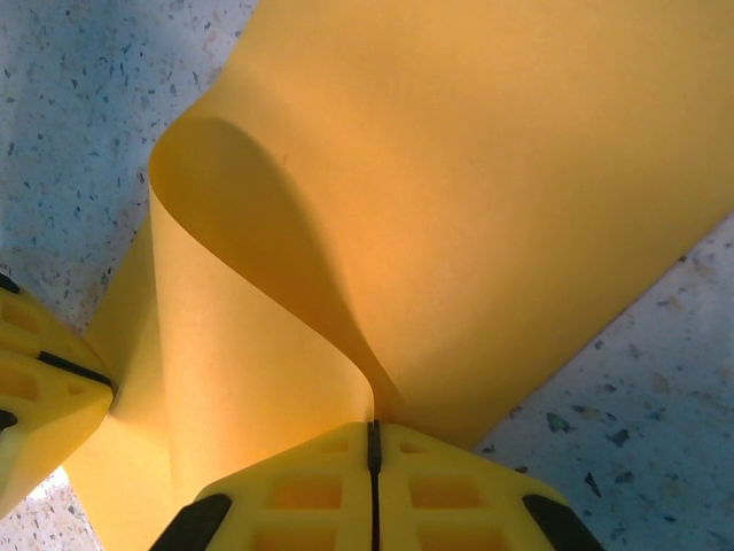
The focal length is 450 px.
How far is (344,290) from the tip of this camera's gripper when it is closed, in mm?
33

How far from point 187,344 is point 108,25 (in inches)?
3.35

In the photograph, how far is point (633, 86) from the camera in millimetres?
69

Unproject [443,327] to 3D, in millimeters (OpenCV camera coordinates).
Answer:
(14, 9, 86)

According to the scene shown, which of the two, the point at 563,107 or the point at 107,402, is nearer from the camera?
the point at 563,107

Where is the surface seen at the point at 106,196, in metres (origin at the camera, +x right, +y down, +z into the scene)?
(-0.072, -0.023, 0.122)

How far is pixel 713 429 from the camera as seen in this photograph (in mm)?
71

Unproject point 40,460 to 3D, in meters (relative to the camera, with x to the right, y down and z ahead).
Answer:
(-0.075, 0.041, 0.102)

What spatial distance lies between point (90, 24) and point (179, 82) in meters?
0.036

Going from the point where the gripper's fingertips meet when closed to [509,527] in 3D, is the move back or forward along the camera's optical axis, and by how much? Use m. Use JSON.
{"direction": "back", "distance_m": 0.038}

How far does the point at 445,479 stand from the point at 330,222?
0.053 metres

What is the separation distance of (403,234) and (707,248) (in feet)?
0.162

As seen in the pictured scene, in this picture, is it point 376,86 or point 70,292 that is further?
point 70,292

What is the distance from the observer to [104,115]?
119 millimetres

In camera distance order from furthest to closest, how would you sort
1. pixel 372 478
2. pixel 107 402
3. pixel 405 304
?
pixel 107 402, pixel 405 304, pixel 372 478

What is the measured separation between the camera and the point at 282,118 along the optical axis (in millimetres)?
95

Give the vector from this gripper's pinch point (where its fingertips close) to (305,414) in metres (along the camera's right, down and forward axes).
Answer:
(-0.015, -0.005, 0.006)

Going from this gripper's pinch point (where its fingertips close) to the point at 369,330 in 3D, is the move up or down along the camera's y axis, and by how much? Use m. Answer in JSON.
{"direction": "up", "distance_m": 0.024}

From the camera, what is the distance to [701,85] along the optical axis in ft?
0.214

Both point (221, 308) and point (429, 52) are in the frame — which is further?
point (221, 308)

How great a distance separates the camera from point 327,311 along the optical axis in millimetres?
96

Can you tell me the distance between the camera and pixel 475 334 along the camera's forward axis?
8.3 centimetres

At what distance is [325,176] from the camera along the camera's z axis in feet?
0.304

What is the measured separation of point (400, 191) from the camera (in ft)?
0.282

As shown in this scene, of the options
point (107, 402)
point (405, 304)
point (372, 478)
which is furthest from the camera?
point (107, 402)
